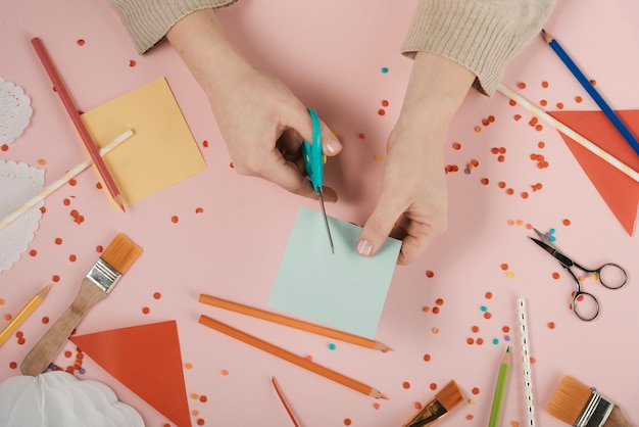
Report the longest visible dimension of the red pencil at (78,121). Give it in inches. 7 inches
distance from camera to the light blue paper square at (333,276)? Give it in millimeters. 772 millimeters
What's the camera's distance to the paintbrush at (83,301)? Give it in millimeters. 833 millimeters
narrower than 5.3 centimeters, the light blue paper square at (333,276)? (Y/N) N
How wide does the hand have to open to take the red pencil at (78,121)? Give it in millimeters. 7 millimeters
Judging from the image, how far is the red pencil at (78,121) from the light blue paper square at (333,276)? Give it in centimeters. 28 centimeters
